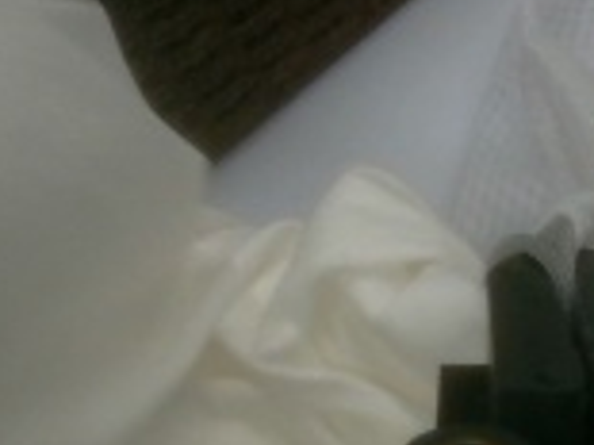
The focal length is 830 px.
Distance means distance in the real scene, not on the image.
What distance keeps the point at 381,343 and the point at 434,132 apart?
16.6 cm

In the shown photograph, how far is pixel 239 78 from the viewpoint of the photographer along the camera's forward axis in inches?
12.78

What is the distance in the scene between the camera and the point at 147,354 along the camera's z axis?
0.588 ft

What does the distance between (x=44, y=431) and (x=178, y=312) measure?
34mm

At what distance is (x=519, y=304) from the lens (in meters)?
0.096

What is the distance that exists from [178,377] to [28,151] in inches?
2.16

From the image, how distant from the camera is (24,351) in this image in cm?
16.5

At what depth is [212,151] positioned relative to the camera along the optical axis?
33.5 cm

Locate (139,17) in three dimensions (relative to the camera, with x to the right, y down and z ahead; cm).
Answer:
(-4.8, -6.6, 28.9)

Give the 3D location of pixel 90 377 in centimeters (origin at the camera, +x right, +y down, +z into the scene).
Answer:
(-4.0, 3.1, 17.7)

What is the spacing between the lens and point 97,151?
0.518ft

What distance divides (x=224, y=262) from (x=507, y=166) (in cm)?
14.2

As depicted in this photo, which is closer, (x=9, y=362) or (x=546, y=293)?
(x=546, y=293)

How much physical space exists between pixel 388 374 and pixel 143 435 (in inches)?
2.24

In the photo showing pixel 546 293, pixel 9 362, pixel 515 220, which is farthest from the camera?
pixel 515 220

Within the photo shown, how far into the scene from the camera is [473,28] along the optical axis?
33.8 cm

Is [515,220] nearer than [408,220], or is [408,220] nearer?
[408,220]

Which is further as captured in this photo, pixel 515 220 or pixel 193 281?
pixel 515 220

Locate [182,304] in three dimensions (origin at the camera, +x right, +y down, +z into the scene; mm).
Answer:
(-22, 17, 181)

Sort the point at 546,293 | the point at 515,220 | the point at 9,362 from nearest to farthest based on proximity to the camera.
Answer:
1. the point at 546,293
2. the point at 9,362
3. the point at 515,220

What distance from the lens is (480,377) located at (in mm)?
90

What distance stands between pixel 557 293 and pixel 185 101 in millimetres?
232

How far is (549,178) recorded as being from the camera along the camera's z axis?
0.275 metres
